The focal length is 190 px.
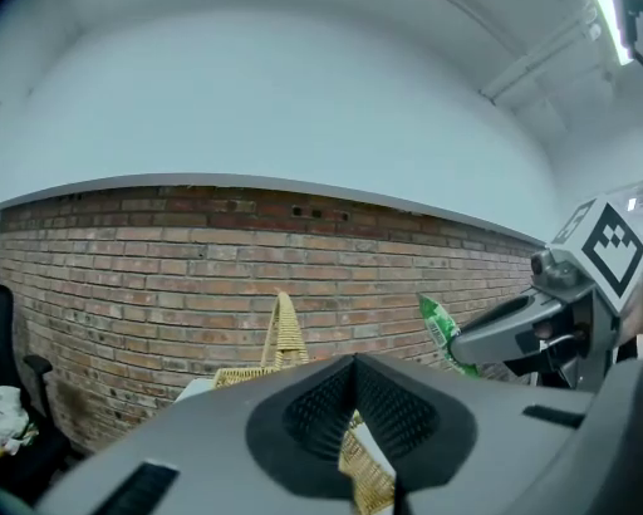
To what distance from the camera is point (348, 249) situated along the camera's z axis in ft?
2.485

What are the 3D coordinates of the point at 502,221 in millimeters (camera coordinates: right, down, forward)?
(1085, -229, 831)

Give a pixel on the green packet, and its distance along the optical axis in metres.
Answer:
(441,325), 0.153 metres

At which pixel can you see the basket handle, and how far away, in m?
(283, 330), 0.180 m

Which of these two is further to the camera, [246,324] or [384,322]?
[384,322]

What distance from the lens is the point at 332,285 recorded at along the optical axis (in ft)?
2.378

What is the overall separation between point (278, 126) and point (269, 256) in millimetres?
474

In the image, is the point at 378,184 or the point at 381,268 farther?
the point at 381,268

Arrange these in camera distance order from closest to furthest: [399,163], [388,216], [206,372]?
1. [206,372]
2. [399,163]
3. [388,216]

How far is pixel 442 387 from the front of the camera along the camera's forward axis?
0.175ft

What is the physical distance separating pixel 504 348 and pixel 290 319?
0.639ft

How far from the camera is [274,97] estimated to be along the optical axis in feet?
2.047

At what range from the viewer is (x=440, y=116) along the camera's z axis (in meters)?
0.822

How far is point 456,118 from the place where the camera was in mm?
864

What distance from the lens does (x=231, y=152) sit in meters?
0.570

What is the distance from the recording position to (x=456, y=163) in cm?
78.8

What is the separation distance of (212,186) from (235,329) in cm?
53.8

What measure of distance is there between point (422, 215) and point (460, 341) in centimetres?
87.4

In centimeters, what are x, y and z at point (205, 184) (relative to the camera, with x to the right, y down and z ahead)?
(-41.9, -25.9, 62.1)
